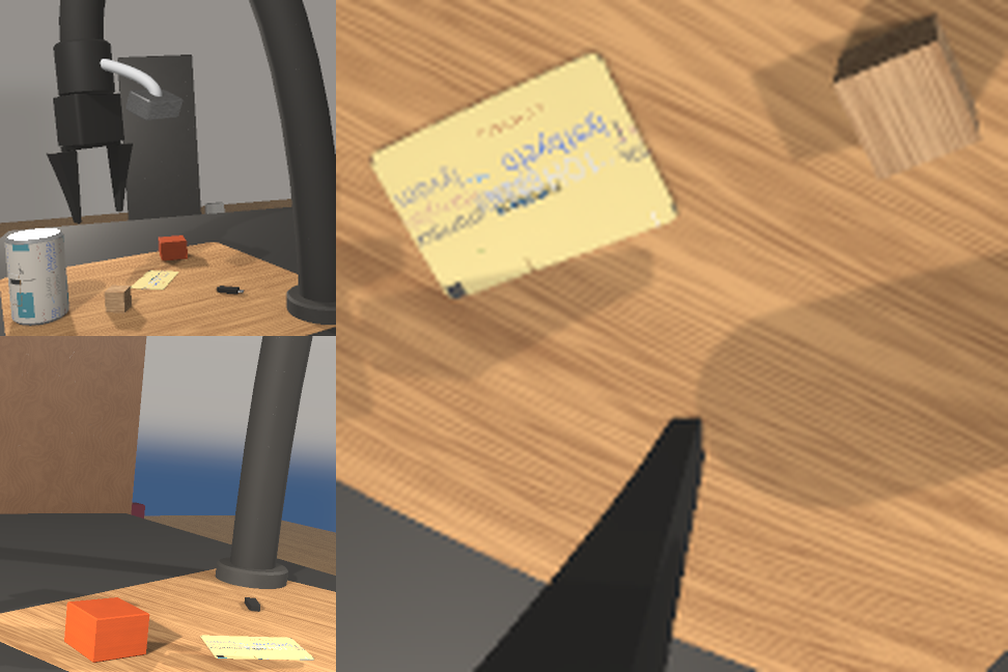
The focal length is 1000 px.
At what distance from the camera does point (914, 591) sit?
35.0 centimetres

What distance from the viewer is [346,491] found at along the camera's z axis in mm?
388

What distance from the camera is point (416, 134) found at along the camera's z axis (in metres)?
0.291

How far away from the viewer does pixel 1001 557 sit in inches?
13.13

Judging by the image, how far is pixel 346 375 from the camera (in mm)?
352

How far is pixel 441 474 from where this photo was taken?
36.8 cm

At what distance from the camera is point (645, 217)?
28.9 cm
